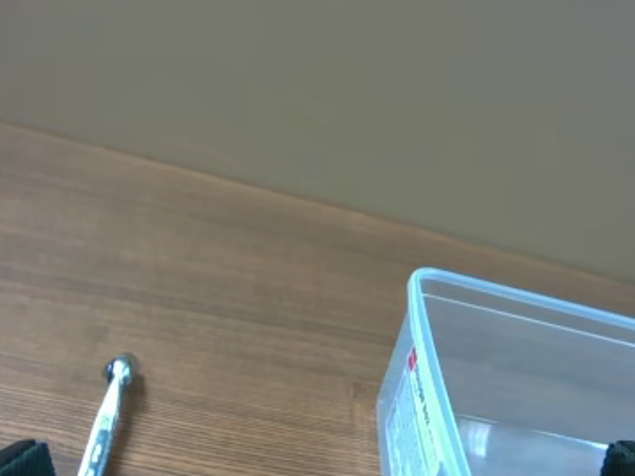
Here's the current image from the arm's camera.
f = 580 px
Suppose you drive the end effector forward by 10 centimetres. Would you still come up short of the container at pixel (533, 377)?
Yes.

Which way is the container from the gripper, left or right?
Right.

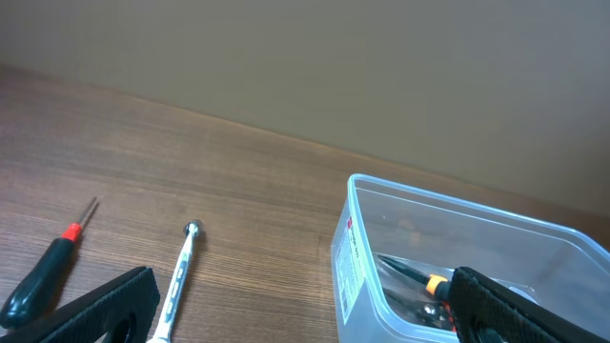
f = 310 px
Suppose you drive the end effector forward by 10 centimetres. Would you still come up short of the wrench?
Yes.

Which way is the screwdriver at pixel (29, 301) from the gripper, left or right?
Left.

